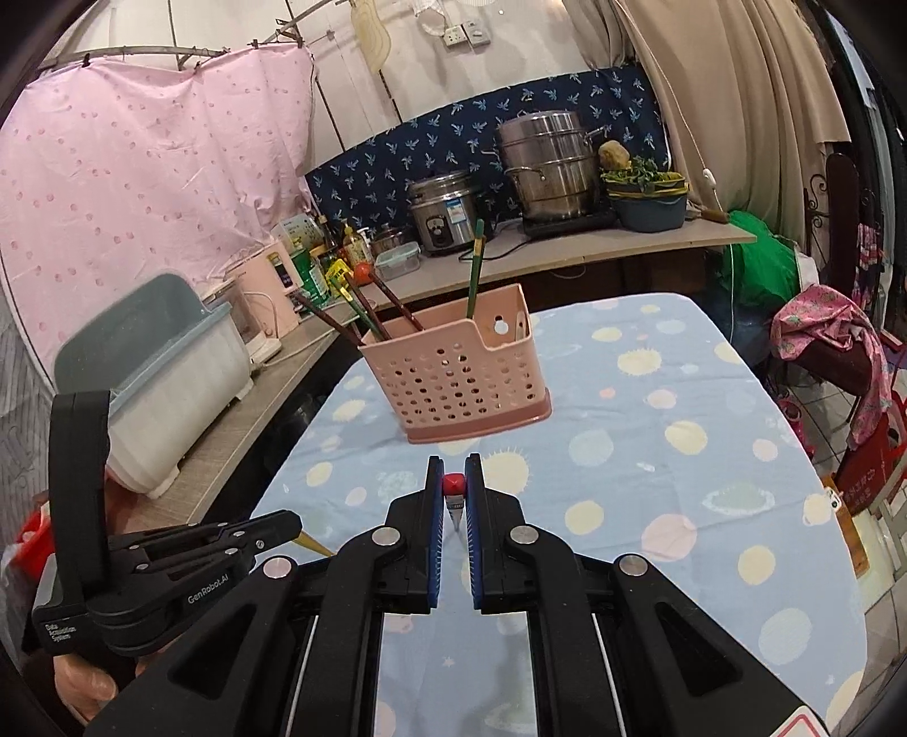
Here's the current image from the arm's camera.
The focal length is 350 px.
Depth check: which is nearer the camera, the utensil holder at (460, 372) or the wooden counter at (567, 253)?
The utensil holder sits closer.

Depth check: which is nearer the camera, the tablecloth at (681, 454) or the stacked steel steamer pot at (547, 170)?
The tablecloth sits closer.

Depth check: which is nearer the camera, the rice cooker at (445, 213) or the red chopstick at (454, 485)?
The red chopstick sits closer.

